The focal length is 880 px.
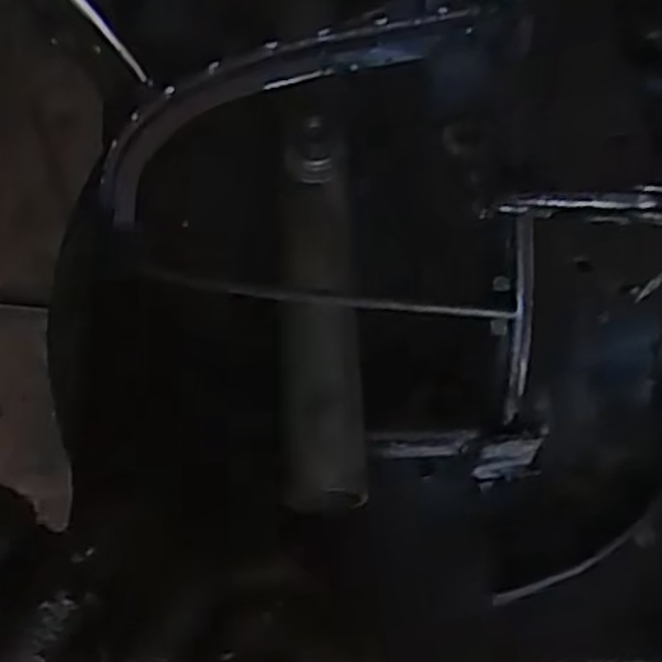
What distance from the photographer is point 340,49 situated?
13.21 inches

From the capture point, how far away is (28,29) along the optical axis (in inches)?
63.60

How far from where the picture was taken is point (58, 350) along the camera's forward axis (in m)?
0.400

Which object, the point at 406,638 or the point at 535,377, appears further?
the point at 535,377

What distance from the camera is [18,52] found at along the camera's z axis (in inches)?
65.14

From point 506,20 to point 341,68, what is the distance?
6.5 centimetres

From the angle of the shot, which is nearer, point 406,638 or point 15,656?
point 15,656

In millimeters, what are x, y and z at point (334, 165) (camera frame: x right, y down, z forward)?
(1, -73, 385)

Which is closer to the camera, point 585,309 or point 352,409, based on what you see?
point 352,409

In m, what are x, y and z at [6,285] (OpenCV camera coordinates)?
(-0.537, -0.075, 1.451)

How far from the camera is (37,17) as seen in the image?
62.21 inches

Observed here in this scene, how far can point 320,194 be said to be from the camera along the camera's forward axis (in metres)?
0.384

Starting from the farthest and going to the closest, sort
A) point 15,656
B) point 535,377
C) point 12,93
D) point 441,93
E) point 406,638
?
point 12,93, point 441,93, point 535,377, point 406,638, point 15,656

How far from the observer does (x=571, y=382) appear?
393mm

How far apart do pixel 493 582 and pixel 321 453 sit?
0.087 metres

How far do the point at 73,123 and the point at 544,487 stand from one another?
1.445 m

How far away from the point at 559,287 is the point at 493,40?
13.3cm

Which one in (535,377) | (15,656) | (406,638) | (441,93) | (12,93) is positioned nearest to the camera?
(15,656)

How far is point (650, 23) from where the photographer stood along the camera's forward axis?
0.518 m

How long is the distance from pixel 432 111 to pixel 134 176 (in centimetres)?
15.5

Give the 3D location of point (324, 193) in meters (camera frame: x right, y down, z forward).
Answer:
(-0.003, -0.060, 0.384)

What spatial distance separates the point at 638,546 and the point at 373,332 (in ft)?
0.458

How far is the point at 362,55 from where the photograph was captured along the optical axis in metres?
0.336
